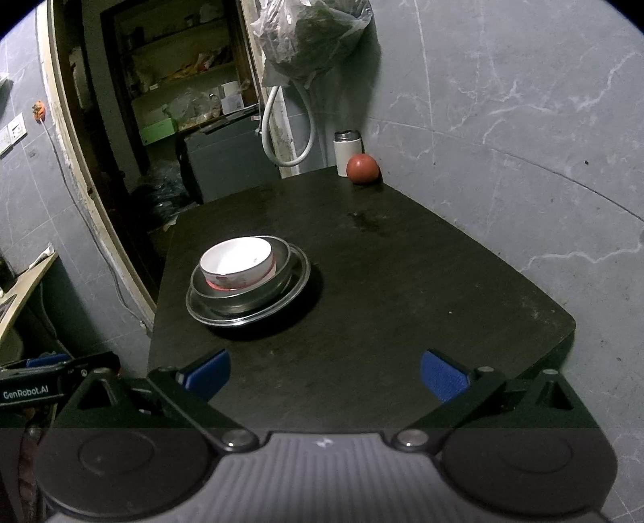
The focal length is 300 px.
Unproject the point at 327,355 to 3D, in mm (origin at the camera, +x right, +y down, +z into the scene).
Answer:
(3, 81, 300)

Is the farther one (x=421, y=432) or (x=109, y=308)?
(x=109, y=308)

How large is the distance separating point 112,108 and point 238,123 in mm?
1202

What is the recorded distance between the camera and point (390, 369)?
0.272 meters

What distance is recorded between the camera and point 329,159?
96.3cm

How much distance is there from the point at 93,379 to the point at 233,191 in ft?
4.565

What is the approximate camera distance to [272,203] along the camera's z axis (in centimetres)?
64.3

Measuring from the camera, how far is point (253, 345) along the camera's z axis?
1.074 feet

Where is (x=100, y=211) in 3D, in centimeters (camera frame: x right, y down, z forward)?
(-81.1, -23.3, 84.5)

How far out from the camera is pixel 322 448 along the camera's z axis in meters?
0.051

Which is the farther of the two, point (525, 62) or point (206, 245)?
point (206, 245)

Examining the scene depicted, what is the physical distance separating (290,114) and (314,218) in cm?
56.5

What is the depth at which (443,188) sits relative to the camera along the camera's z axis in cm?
45.5

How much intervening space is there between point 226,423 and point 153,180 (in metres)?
2.100

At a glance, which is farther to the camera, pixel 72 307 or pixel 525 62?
pixel 72 307

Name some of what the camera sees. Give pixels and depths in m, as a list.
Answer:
- steel plate (302, 274): 0.362 m
- steel bowl (281, 277): 0.335 m
- white bowl (238, 262): 0.332 m
- red tomato (363, 169): 0.618 m
- white canister (347, 153): 0.671 m
- black table (423, 281): 0.362 m

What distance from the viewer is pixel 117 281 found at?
0.975m

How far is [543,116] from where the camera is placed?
221mm
